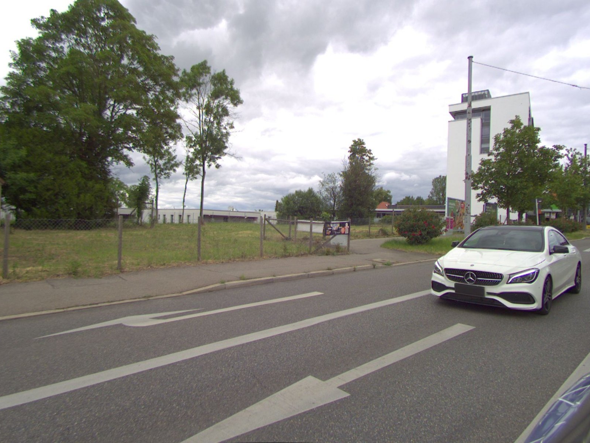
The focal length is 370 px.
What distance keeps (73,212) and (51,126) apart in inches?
290

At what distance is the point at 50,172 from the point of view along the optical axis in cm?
2037

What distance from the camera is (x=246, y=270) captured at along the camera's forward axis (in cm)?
940

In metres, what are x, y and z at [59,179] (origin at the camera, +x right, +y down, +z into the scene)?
(-13.71, -2.34, 20.60)

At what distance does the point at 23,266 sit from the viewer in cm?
871

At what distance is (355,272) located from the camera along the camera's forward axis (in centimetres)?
1039

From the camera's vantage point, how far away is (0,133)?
1961 centimetres

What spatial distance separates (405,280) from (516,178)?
71.5 ft

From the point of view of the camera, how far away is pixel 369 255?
14.1 metres

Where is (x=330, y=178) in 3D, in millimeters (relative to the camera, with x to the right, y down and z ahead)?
(5965, -6840, 61357)

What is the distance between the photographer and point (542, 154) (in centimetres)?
2518

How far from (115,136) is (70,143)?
2.80 m

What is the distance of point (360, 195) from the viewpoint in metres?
60.6

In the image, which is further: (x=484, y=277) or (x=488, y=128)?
(x=488, y=128)

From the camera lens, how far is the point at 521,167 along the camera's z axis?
26.8 metres

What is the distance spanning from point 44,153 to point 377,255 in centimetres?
1918

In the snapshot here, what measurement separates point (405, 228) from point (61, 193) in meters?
20.1

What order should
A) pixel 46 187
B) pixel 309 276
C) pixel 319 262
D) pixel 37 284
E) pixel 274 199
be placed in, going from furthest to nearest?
1. pixel 274 199
2. pixel 46 187
3. pixel 319 262
4. pixel 309 276
5. pixel 37 284

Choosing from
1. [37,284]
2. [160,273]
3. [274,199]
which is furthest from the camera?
[274,199]

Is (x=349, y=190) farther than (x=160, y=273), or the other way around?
(x=349, y=190)

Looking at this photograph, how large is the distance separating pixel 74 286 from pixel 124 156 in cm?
1818

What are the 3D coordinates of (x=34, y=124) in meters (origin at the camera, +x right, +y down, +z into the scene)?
(-15.62, -5.55, 21.09)

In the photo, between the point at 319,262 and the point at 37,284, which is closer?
the point at 37,284
